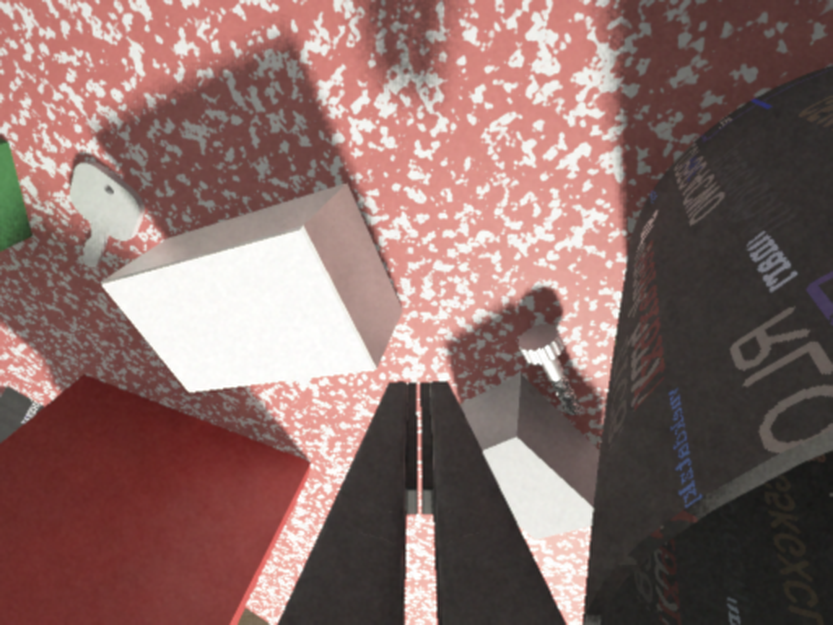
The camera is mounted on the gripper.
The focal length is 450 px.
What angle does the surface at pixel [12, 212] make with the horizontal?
90°.

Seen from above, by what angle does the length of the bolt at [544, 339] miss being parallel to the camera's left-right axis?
60°.

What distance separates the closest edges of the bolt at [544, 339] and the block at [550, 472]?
0.7 centimetres.

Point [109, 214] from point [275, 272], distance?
9.3 centimetres.

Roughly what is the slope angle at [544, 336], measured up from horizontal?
89°.

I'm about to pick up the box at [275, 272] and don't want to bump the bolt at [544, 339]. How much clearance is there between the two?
4.3 centimetres.

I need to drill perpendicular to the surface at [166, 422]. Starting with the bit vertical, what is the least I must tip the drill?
90°.

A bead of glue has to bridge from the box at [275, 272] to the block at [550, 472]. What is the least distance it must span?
4.9 centimetres.

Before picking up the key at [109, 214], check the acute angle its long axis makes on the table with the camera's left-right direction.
51°.

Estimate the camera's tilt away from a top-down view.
38°.

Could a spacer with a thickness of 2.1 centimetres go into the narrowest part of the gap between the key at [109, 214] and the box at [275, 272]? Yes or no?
No.

